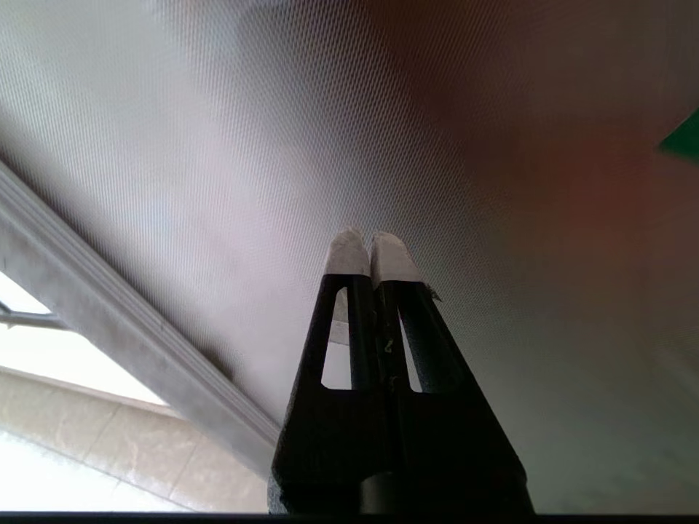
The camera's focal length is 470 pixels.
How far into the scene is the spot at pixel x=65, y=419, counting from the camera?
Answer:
About 223.0 centimetres from the camera.
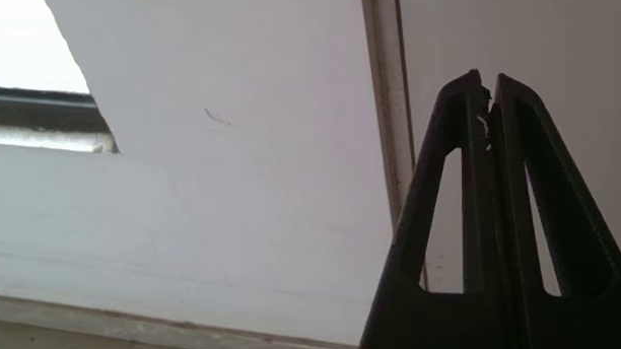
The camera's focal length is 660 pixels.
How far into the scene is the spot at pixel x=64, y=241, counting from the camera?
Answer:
About 125.1 centimetres from the camera.
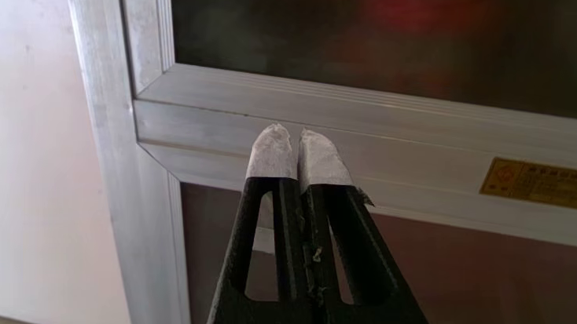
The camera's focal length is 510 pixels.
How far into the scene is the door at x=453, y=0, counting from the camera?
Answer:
About 30.7 centimetres from the camera.
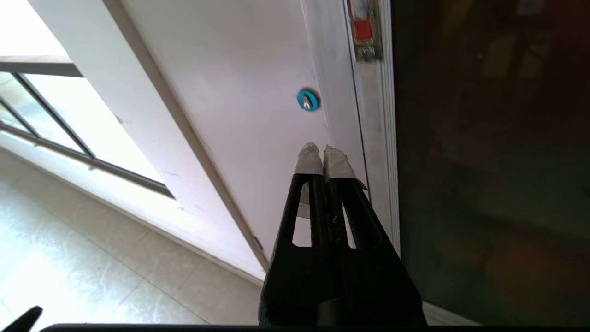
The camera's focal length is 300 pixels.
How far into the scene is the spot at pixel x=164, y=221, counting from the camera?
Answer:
About 185.5 centimetres from the camera.
